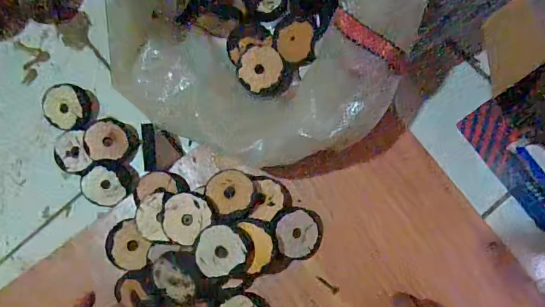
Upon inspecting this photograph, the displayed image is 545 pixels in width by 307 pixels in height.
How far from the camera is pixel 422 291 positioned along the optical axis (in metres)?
0.415

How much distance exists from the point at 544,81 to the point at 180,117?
13.59 inches

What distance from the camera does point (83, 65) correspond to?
0.499 meters

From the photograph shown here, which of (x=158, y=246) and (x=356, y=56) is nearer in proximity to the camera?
(x=356, y=56)

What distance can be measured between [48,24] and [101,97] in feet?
0.381

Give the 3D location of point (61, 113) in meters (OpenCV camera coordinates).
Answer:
(-0.233, -0.045, 0.466)

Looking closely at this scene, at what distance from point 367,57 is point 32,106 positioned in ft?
1.287

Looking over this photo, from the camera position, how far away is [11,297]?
17.82 inches

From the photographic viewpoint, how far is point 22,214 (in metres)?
0.472

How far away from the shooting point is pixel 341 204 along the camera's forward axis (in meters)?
0.439

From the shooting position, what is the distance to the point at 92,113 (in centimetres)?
47.8

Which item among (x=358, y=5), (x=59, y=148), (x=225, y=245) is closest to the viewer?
(x=358, y=5)

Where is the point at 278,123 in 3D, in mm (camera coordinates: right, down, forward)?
(6, -31, 439)

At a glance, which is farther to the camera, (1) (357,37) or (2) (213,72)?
(2) (213,72)

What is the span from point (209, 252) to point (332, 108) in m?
0.168

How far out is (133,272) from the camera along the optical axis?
1.390 ft

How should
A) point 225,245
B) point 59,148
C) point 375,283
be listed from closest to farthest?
point 225,245
point 375,283
point 59,148

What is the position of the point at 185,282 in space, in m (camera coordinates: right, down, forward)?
(-0.079, 0.116, 0.380)

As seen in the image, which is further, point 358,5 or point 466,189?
point 466,189

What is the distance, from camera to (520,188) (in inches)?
16.68

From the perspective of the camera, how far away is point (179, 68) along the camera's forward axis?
441mm

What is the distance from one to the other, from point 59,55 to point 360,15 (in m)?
0.372

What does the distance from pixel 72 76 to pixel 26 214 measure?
167 mm
